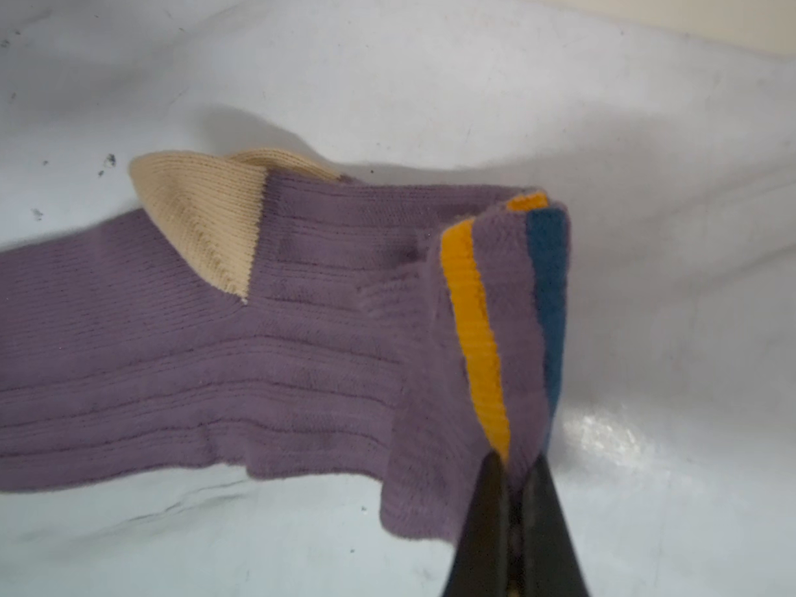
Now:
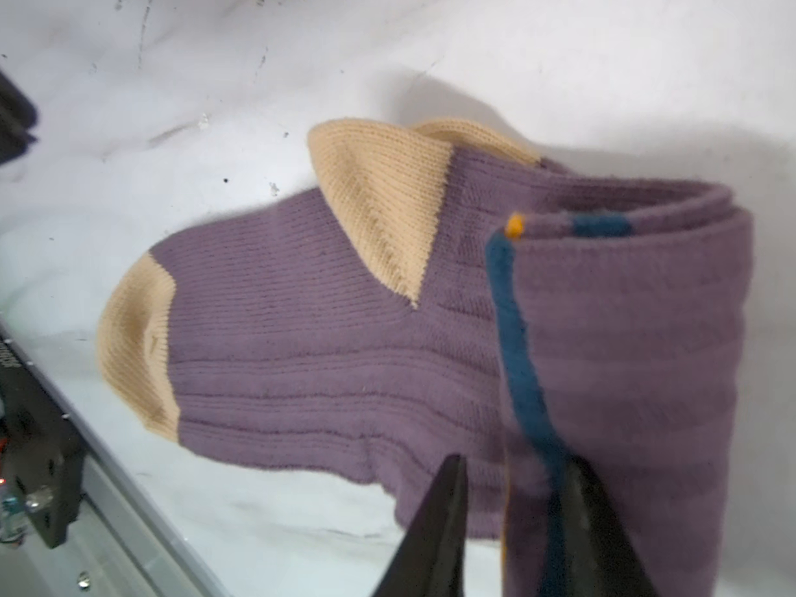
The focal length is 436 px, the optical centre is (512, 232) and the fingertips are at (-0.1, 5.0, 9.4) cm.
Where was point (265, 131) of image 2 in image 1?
[24, 162]
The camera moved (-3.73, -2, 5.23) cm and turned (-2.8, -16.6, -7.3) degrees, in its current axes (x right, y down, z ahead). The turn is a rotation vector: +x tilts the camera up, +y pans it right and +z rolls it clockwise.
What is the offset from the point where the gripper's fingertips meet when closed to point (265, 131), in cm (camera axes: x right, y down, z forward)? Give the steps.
Match in image 1: (24, 162)
Lens distortion: small, but non-square pixels can throw off triangulation
Depth by eye ≈ 14.6 cm
Right of the camera ≈ -8.3 cm
Down from the camera ≈ -3.2 cm
From the fingertips = (right, down, depth) - fingertips = (-8.3, -3.2, 14.6) - (-0.1, 5.0, 9.4) = (-8.2, -8.2, 5.2) cm
Is that point where the fingertips would close? no
